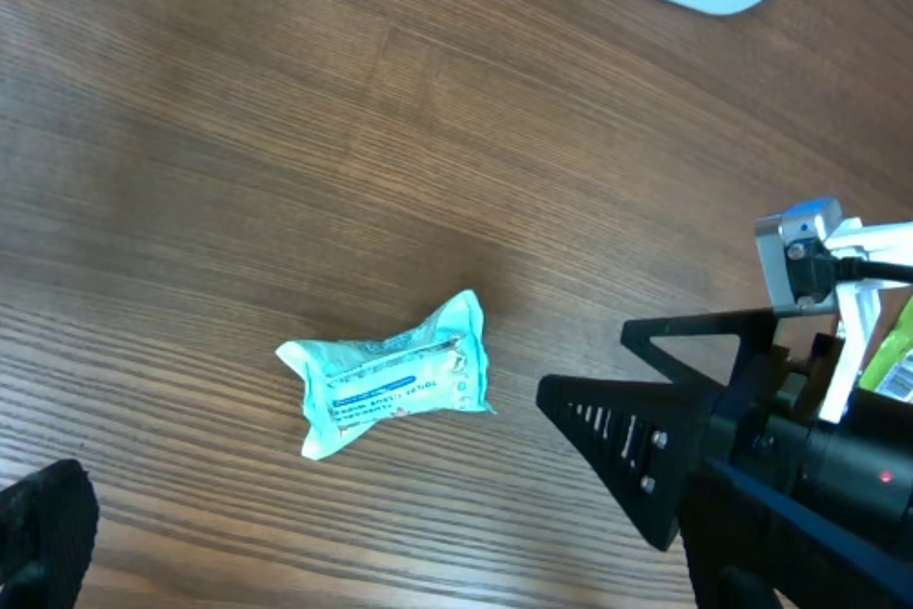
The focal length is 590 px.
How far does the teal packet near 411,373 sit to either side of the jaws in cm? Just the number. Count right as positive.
1.1
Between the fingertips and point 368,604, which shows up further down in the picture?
point 368,604
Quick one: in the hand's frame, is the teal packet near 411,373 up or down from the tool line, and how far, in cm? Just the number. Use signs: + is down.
12.2
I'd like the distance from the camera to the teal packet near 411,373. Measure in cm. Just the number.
33.6
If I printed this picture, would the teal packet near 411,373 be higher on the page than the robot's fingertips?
yes
